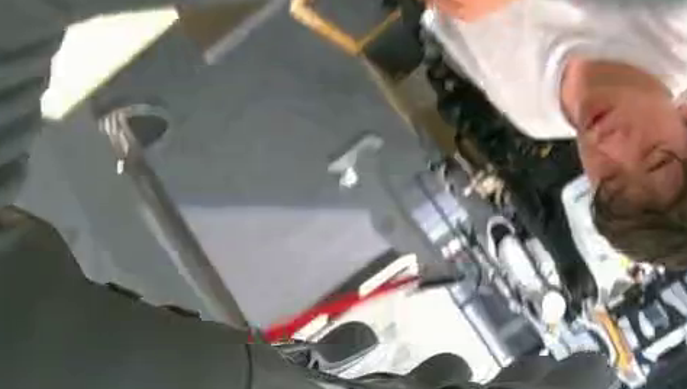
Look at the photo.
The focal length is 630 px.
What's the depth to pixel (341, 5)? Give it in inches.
92.3 in.
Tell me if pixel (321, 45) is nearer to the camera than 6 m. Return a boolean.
True
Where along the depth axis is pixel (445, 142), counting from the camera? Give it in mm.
2267 mm.
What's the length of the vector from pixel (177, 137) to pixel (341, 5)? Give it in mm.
824 mm.
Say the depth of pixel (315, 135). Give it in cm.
324.6 cm.
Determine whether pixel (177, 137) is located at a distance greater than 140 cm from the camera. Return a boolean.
True
